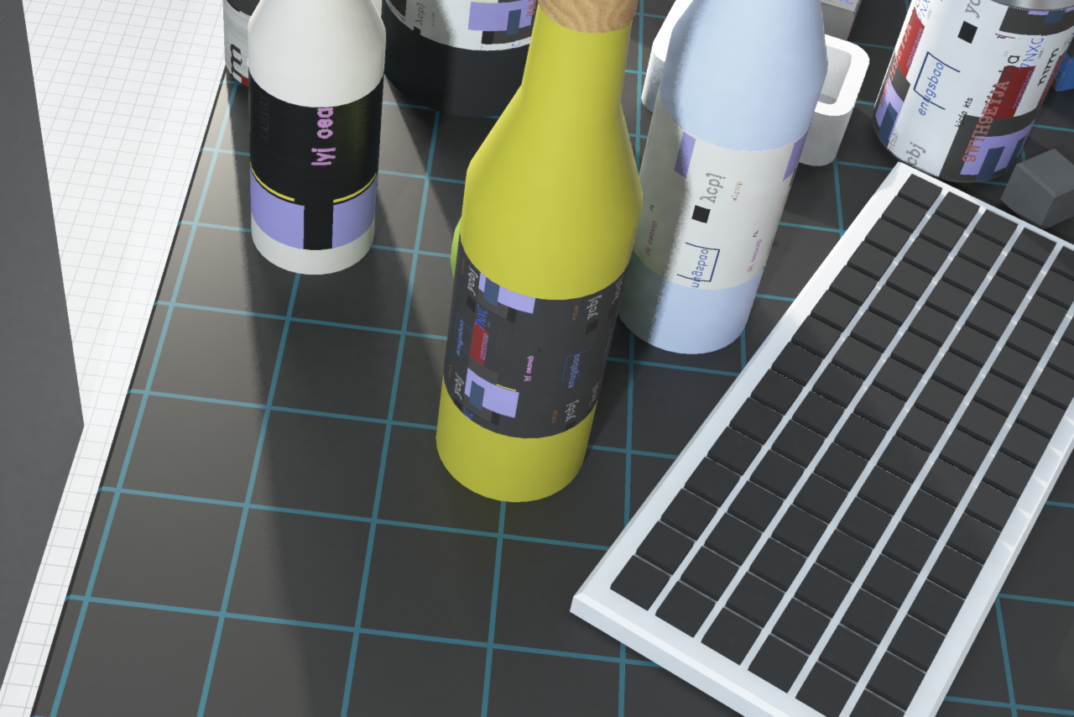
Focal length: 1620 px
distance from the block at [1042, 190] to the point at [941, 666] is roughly 26.8 cm
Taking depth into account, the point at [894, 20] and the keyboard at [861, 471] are 32.7 cm apart.
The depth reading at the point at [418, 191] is 73.4 cm.
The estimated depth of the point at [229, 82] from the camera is 76.7 cm.
